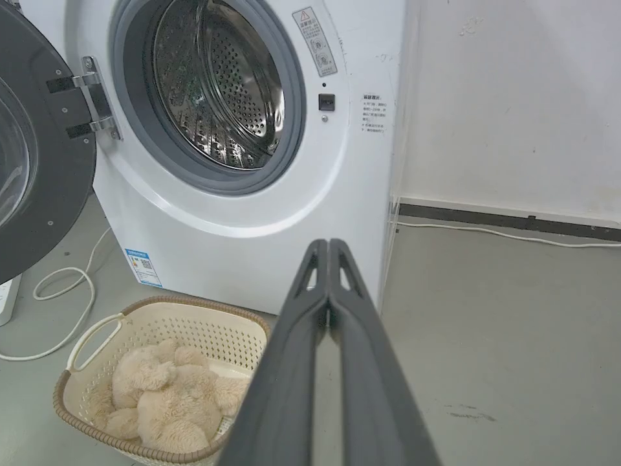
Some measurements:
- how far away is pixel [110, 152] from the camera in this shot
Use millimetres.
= 602
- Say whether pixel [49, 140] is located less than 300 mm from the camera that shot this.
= No
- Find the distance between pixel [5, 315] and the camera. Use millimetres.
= 775
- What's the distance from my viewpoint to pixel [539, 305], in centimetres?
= 71.1
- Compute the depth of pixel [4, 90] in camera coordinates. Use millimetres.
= 436
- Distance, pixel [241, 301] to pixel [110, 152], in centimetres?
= 39.3
